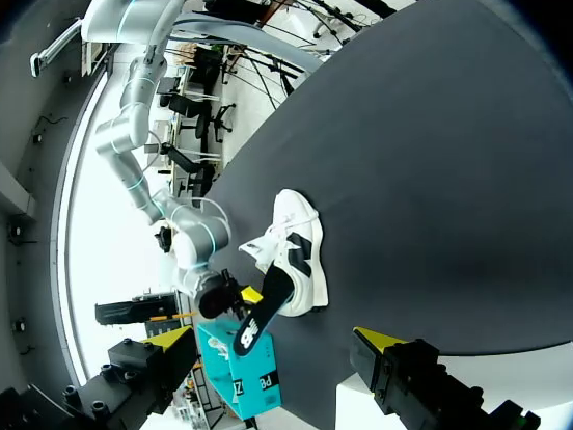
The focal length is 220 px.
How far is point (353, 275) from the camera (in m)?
0.408
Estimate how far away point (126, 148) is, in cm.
48.3
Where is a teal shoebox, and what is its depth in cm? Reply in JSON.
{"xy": [245, 380], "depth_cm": 58.5}
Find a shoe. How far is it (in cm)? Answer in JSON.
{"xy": [295, 230], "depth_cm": 46.3}
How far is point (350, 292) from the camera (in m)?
0.414
